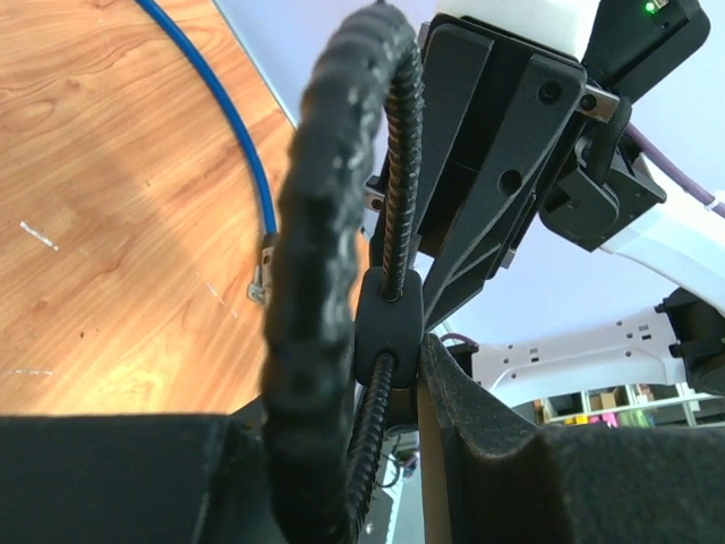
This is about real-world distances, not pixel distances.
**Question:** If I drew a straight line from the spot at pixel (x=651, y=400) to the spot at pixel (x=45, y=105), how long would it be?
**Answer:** 485.8 cm.

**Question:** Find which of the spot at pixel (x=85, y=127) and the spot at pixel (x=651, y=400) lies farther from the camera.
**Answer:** The spot at pixel (x=651, y=400).

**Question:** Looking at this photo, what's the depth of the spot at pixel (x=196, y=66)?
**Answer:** 52.2 cm.

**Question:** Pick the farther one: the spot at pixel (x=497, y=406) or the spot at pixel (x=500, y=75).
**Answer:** The spot at pixel (x=500, y=75).

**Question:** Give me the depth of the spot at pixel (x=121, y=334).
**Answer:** 35.9 cm.

